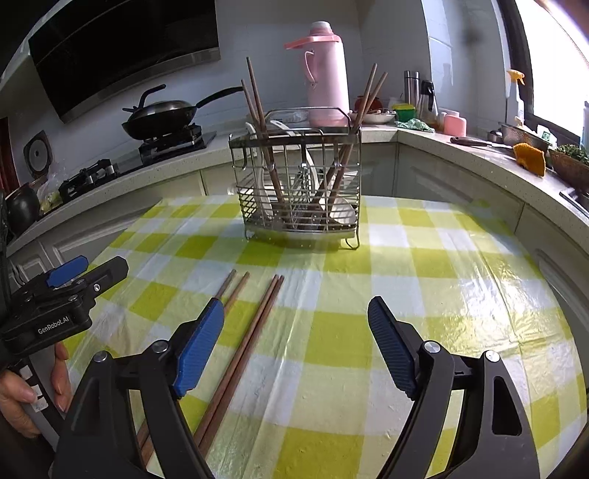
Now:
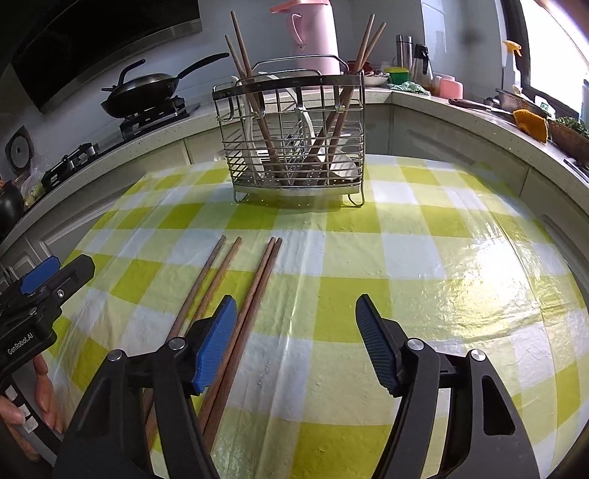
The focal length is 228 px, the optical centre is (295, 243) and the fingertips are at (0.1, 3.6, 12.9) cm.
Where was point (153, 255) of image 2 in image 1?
[170, 280]
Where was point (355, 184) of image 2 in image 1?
[352, 229]
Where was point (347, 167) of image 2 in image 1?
[345, 215]
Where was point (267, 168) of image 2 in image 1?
[275, 208]
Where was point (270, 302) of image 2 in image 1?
[270, 329]
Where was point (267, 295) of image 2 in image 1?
[268, 324]
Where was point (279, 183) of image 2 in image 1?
[284, 226]
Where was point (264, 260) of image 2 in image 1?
[268, 293]
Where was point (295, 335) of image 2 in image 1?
[289, 358]
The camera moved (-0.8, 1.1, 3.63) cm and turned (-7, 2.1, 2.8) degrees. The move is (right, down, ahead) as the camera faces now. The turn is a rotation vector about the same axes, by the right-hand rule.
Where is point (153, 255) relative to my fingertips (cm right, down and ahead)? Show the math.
In image 1: (170, 280)
Lens distortion: too large to triangulate
Depth: about 23.3 cm
Right of the camera: about -17.0 cm
Down from the camera: about 1.4 cm
From the fingertips = (right, down, depth) - fingertips = (-17.0, 1.4, 23.3) - (0.1, 3.6, 12.9) = (-17.1, -2.2, 10.4) cm
Would closing now pinch that exact spot? no
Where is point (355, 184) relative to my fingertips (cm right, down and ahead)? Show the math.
In image 1: (352, 229)
Lens distortion: too large to triangulate
Depth: about 22.9 cm
Right of the camera: about 6.3 cm
Down from the camera: about -6.2 cm
From the fingertips = (right, down, depth) - fingertips = (6.3, -6.2, 22.9) - (0.1, 3.6, 12.9) = (6.2, -9.8, 10.0) cm
Would closing now pinch that exact spot? no
